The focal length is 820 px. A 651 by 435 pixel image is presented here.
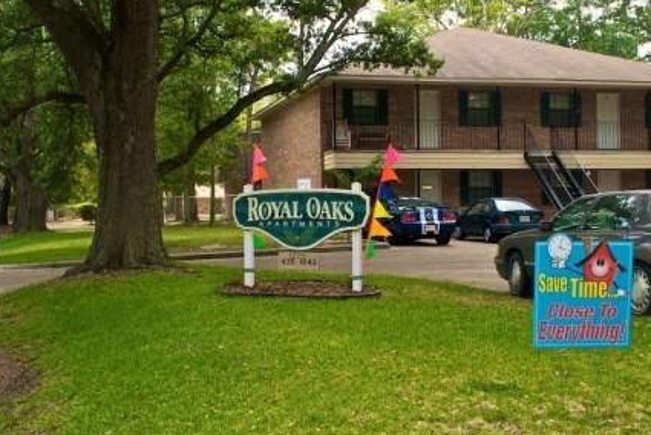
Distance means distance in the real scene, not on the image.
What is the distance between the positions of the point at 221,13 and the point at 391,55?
4324mm

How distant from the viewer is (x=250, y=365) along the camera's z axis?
682 centimetres

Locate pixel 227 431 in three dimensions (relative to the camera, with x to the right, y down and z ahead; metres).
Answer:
(-0.64, 1.40, 5.35)

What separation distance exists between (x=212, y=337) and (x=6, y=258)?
17.0 m

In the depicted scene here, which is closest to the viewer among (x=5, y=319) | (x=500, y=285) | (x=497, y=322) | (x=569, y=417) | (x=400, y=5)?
(x=569, y=417)

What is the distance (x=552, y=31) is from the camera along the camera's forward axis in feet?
173

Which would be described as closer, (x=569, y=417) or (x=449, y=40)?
(x=569, y=417)

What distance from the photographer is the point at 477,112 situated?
30.7m

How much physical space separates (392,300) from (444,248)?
41.3 feet

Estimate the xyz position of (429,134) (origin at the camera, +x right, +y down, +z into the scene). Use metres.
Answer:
(3.84, -3.09, 30.28)

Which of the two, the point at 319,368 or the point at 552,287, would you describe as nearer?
the point at 552,287

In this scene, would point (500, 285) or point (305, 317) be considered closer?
point (305, 317)

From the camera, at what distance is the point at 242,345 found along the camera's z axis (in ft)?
24.6

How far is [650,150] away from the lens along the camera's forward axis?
1233 inches

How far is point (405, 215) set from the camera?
76.7ft

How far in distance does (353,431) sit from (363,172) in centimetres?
2159

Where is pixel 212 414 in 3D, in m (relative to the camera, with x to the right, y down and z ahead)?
(-0.80, 1.39, 5.77)

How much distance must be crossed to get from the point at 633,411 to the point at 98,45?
447 inches

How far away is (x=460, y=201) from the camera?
30.9m

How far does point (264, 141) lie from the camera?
40.7m

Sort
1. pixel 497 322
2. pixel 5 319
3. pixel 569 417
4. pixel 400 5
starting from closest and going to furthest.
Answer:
1. pixel 569 417
2. pixel 497 322
3. pixel 5 319
4. pixel 400 5

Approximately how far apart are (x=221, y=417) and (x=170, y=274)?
7.43 metres

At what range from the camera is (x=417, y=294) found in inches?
432
